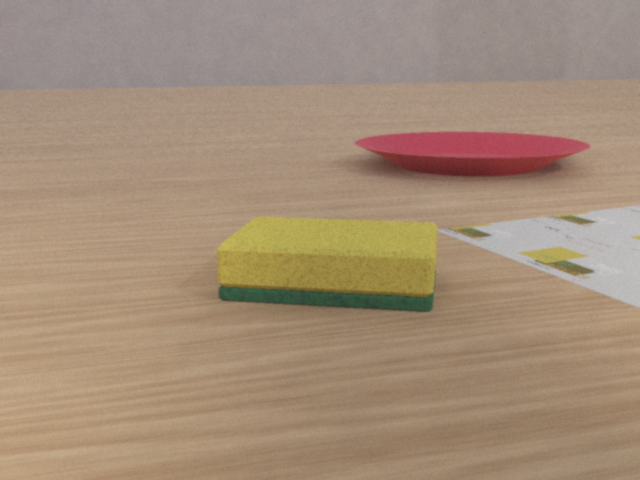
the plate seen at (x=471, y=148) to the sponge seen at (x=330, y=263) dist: 0.484 meters
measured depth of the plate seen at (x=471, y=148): 0.723 meters
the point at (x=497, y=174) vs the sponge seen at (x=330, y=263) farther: the point at (x=497, y=174)
